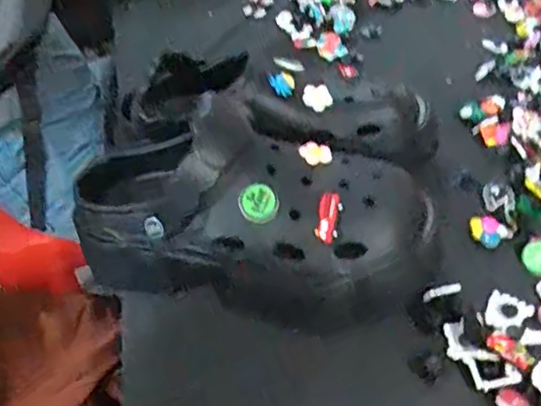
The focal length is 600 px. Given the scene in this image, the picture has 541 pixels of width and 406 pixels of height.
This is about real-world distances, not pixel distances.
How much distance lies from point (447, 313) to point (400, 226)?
69 mm

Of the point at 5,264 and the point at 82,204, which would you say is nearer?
the point at 82,204

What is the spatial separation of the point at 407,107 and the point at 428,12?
0.983 ft

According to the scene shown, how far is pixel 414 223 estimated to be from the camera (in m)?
0.417

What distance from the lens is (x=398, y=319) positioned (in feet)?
1.365

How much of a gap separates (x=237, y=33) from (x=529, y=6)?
1.185ft

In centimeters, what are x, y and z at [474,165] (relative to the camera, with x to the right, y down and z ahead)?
(17.7, -3.2, 51.7)

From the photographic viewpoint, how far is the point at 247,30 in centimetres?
78.1

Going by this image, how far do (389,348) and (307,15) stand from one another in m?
0.491

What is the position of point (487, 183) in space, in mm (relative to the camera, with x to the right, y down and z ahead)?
(184, -16, 502)

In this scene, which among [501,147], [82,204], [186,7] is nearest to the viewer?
[82,204]

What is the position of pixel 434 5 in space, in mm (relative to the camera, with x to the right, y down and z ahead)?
(208, -252, 750)

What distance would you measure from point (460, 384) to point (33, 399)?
0.572 meters

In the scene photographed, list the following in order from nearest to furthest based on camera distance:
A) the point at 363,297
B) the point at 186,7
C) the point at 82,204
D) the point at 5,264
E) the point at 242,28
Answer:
the point at 363,297
the point at 82,204
the point at 242,28
the point at 186,7
the point at 5,264

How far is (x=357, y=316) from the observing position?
0.418 m

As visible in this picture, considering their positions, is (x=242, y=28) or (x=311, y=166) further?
(x=242, y=28)

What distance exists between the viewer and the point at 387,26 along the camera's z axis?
0.729 meters

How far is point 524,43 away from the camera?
64.6cm

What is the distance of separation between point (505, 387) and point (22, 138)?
0.714 m

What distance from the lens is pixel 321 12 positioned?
0.761m

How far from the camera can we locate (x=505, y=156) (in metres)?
0.521

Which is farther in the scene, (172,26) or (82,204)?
(172,26)

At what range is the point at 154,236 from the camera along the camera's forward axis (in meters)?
0.438
